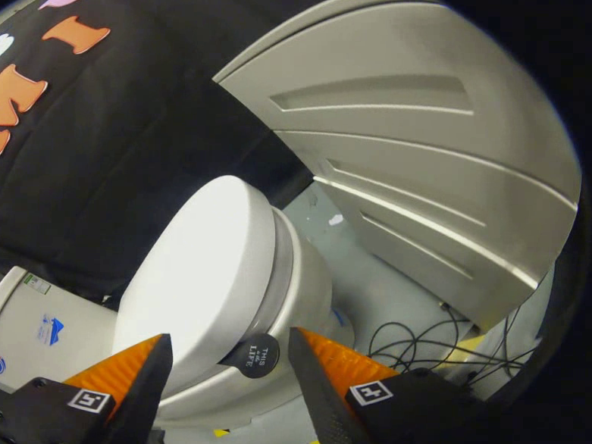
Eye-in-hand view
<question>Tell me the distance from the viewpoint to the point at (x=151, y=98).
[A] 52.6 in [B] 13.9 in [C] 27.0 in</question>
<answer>[C]</answer>
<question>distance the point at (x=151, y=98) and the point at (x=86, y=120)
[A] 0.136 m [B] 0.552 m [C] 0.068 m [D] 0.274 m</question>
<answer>[D]</answer>
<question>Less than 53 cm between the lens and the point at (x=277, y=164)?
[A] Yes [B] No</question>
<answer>[B]</answer>
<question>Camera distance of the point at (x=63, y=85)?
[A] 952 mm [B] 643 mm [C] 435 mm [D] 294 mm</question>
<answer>[C]</answer>
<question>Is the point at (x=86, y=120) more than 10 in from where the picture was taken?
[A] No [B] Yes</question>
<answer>[B]</answer>
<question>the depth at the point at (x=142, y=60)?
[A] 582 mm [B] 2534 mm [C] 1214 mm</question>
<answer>[A]</answer>
